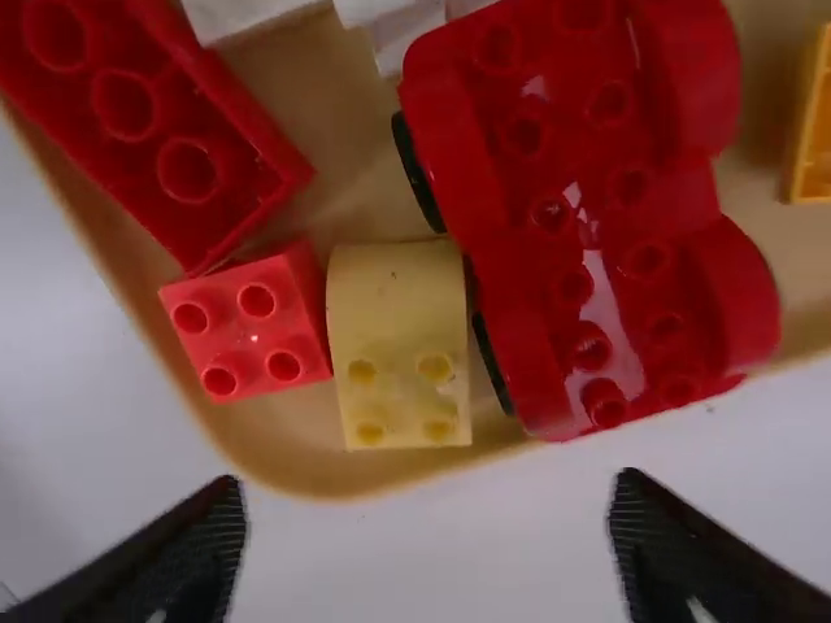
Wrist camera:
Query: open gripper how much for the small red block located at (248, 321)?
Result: 36 mm wide.
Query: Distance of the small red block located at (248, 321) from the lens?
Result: Maybe 122 mm.
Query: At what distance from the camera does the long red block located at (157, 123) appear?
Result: Depth: 103 mm.
